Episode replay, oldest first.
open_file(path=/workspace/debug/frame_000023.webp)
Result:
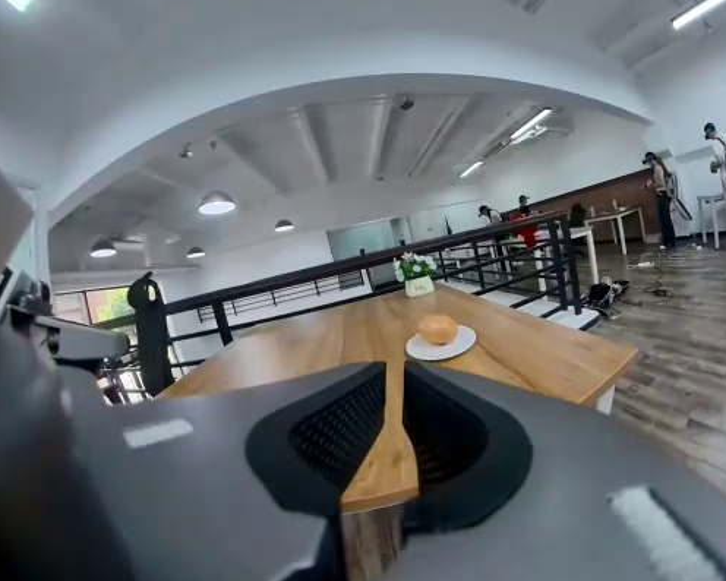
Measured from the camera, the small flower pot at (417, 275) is 2.9 feet away.
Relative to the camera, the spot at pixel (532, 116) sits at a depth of 8.6 feet.
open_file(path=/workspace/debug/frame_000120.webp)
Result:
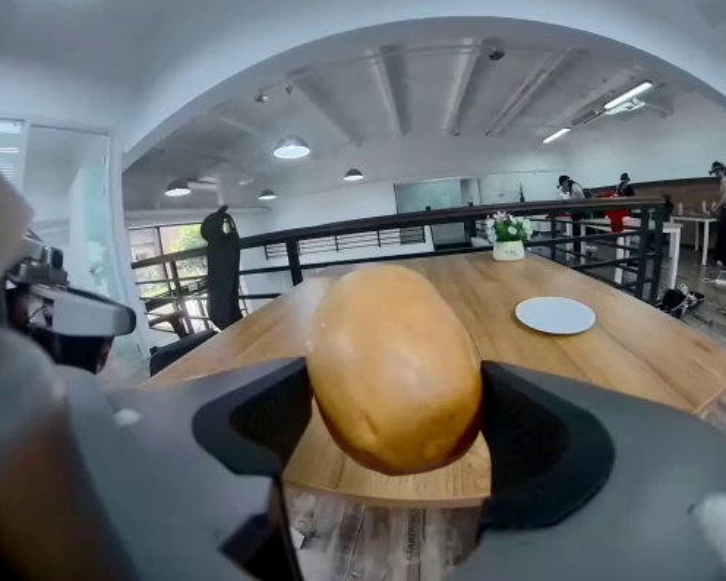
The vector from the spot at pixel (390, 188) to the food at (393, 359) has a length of 21.1 feet.
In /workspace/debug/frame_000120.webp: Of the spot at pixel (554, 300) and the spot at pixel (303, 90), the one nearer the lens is the spot at pixel (554, 300).
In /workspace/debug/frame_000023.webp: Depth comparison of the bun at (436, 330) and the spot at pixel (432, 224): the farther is the spot at pixel (432, 224).
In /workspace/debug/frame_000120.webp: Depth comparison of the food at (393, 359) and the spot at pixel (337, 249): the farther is the spot at pixel (337, 249).
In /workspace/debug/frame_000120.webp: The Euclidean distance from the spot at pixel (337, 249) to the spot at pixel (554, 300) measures 21.8 feet.
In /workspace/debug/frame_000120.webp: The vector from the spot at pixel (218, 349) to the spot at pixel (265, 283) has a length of 19.5 feet.
